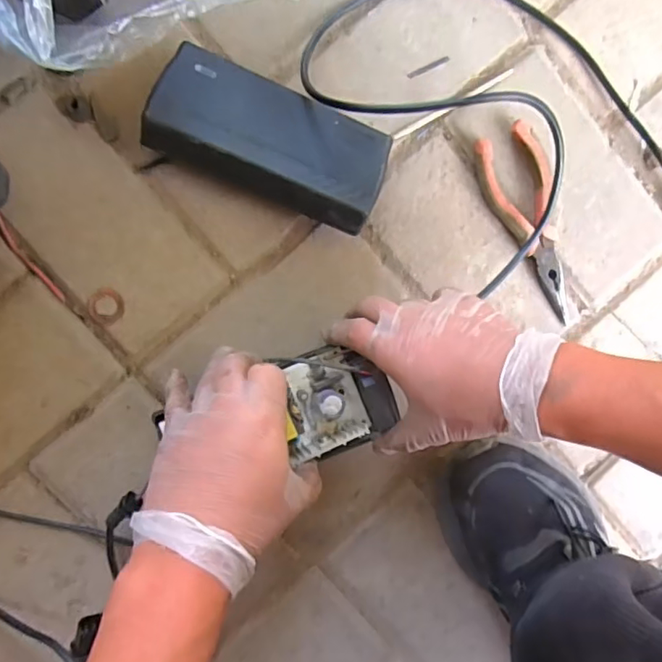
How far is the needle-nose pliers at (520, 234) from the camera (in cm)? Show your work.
Edges: (484, 137), (567, 325)
Physical span across the view ≈ 15.9 cm
Span in pixels = √((567 - 484)² + (325 - 137)²) = 206 px
Focal length ≈ 560 px
Depth = focal length × physical span / span in pixels = 560 × 15.9 / 206 = 43.2 cm
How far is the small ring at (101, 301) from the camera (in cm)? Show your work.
Edges: (93, 293), (120, 319)
Physical span across the view ≈ 2.7 cm
Span in pixels = √((120 - 93)² + (319 - 293)²) = 37 px
Depth = focal length × physical span / span in pixels = 560 × 2.7 / 37 = 40.9 cm
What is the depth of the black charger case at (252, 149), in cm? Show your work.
Edges: (152, 89), (379, 193)
Physical span across the view ≈ 17.9 cm
Span in pixels = √((379 - 152)² + (193 - 89)²) = 250 px
Depth = focal length × physical span / span in pixels = 560 × 17.9 / 250 = 40.1 cm
